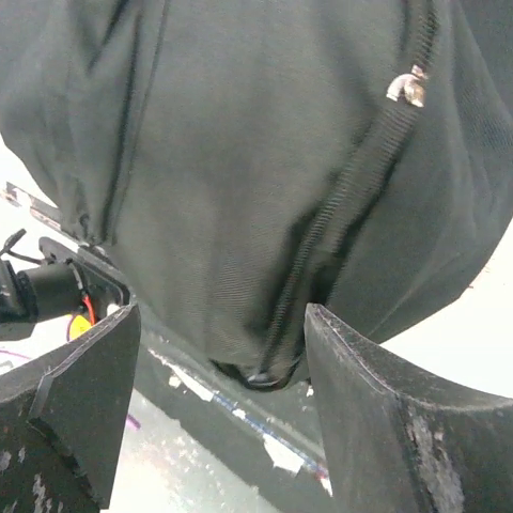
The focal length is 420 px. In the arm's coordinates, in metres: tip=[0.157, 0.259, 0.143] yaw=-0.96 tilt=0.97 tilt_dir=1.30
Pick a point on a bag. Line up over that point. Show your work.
Bag: pixel (413, 118)
Where the gripper would land: (271, 298)
Offset right in the picture ≈ 0.053 m
Offset up in the picture ≈ 0.064 m
Picture right, in the arm's axes = (cos(yaw), sin(yaw)) = (cos(-0.96), sin(-0.96)) = (0.574, -0.819)
Picture up, in the arm's axes = (-sin(yaw), cos(yaw)) = (0.819, 0.574)
Move = offset right × picture right + offset up × picture up = 0.053 × (0.574, -0.819) + 0.064 × (0.819, 0.574) = (0.083, -0.007) m
Target = tip + move = (0.157, 0.259) + (0.083, -0.007) = (0.240, 0.252) m
Distance to move = √(0.083² + (-0.007)²) = 0.083 m
Lined up before moving (within 0.02 m)? 0.083 ≥ 0.02, so no
